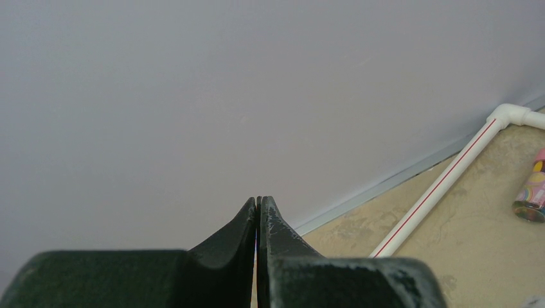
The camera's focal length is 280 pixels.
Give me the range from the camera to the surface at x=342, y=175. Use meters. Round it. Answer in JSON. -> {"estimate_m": 0.53}
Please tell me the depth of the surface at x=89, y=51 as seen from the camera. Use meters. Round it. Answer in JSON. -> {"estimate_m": 0.30}
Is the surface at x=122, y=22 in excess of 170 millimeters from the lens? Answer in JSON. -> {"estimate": true}
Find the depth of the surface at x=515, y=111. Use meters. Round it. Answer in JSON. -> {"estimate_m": 0.49}
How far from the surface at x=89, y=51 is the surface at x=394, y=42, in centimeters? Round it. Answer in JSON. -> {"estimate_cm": 39}
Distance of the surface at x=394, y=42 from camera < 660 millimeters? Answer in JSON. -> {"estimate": true}
